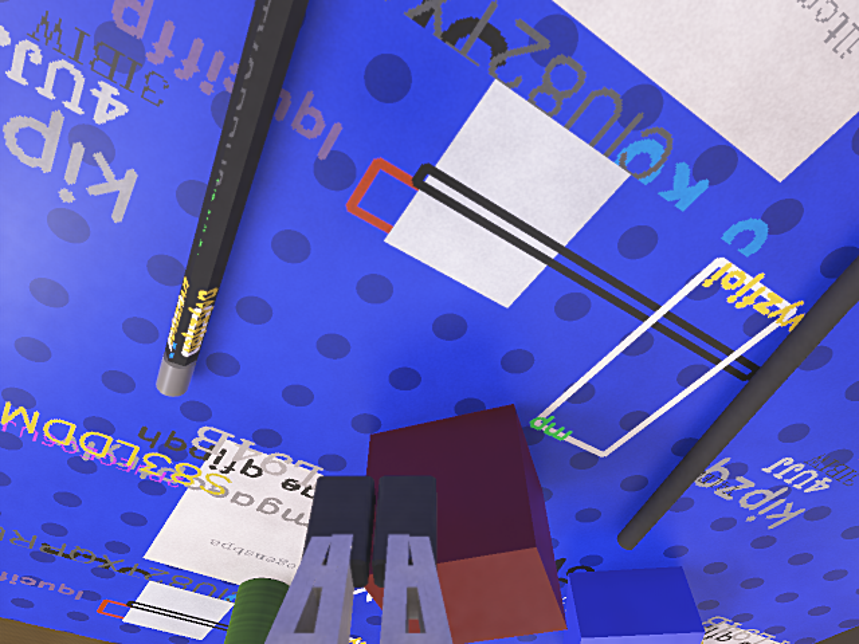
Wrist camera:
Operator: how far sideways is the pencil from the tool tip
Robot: 0.031 m to the left.
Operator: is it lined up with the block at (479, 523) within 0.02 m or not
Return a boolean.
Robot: False
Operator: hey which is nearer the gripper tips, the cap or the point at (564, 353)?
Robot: The point at (564, 353).
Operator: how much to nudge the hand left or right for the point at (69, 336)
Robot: 0.085 m to the left.
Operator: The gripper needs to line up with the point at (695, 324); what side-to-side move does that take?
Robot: 0.078 m to the right.
